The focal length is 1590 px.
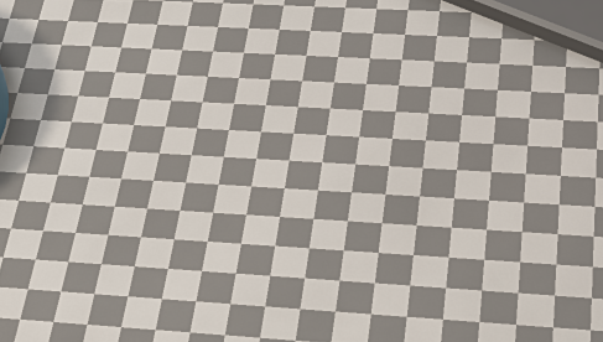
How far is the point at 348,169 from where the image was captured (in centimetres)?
61.9

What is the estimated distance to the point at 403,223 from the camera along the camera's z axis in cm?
60.2

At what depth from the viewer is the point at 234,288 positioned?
59.3 cm

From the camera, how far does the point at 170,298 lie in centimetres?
59.4

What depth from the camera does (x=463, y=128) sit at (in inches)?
24.59

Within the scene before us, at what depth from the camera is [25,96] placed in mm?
655
